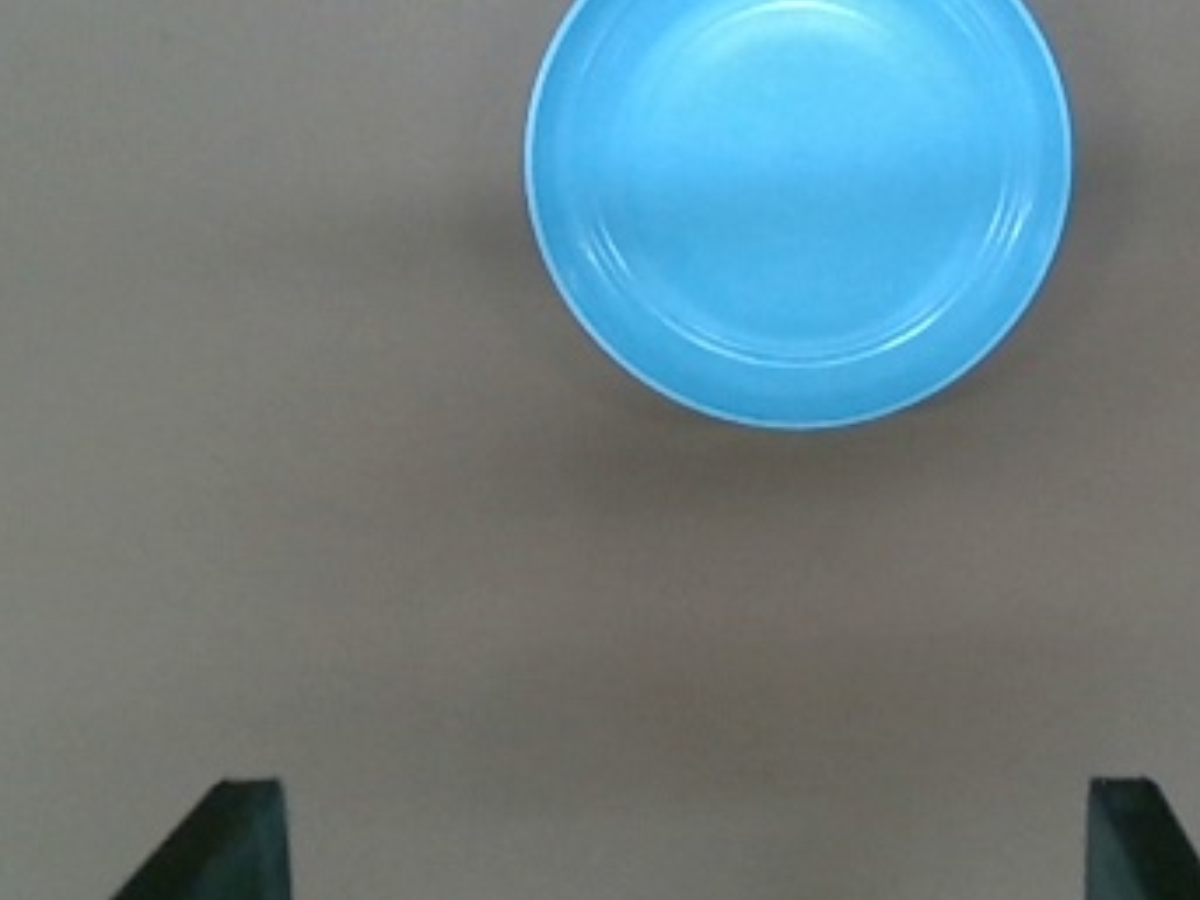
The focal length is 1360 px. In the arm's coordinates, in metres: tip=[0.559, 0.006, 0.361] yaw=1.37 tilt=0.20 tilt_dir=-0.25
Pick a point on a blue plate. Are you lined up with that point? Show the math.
Blue plate: at (799, 155)
Going straight down, the gripper lands at: (757, 186)
Gap right in the image ≈ 0.016 m
Gap up in the image ≈ 0.011 m
Image right, in the arm's axes = (cos(yaw), sin(yaw)) = (cos(1.37), sin(1.37)) = (0.199, 0.980)
Image up, in the arm's axes = (-sin(yaw), cos(yaw)) = (-0.980, 0.199)
Move = gap right × image right + gap up × image up = 0.016 × (0.199, 0.980) + 0.011 × (-0.980, 0.199) = (-0.008, 0.018) m
Goal = tip + move = (0.559, 0.006) + (-0.008, 0.018) = (0.551, 0.024) m
Distance to move = √((-0.008)² + 0.018²) = 0.01970 m
Lined up (within 0.02 m)? 0.01970 < 0.02, so yes
